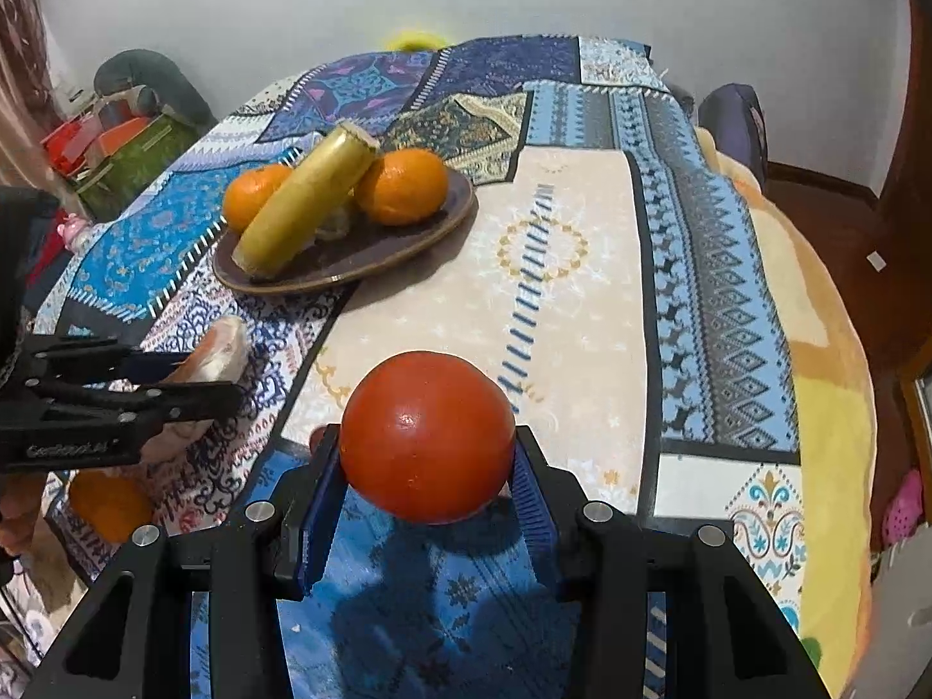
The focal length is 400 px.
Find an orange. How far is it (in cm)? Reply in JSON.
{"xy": [402, 188], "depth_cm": 23.1}
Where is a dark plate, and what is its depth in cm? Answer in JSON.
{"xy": [327, 263], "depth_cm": 25.1}
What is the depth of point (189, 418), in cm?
15.4
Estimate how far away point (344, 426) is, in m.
0.11
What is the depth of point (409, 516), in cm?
9.7
